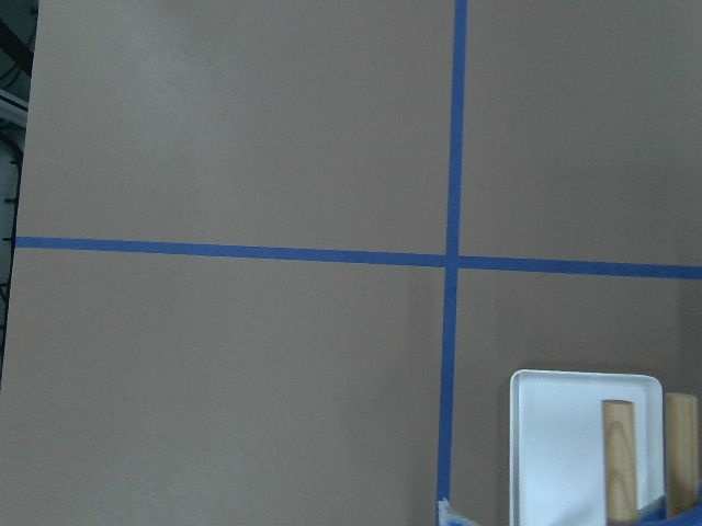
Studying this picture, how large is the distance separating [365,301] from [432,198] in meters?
0.100

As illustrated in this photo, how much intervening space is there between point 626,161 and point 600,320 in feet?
0.409

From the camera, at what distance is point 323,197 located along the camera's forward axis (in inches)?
16.88

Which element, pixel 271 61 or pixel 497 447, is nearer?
pixel 497 447

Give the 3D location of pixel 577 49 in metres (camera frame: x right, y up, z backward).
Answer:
(0.180, 0.173, -0.407)

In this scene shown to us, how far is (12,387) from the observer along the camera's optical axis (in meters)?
0.458

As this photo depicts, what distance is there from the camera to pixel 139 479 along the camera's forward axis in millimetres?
432

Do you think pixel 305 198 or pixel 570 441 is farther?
pixel 305 198

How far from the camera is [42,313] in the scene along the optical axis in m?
0.460

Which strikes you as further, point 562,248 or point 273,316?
point 273,316

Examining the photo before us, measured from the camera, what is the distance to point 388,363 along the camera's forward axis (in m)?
0.409

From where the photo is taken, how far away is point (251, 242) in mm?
435

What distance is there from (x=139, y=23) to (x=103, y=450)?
38.6cm

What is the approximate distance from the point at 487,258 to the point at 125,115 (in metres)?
0.344

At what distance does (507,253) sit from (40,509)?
456 millimetres

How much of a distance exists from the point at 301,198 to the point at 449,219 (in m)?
0.125

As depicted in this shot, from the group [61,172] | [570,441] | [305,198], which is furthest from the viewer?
[61,172]

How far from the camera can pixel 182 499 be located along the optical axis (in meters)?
0.425

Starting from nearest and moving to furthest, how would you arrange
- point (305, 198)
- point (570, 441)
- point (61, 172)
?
point (570, 441) < point (305, 198) < point (61, 172)

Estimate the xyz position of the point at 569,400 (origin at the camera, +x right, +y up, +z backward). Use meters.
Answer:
(0.165, -0.102, -0.385)

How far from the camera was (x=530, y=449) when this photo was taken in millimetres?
386

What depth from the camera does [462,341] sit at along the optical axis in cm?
40.2

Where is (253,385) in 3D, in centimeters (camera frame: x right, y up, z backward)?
(-8.1, -9.9, -42.4)
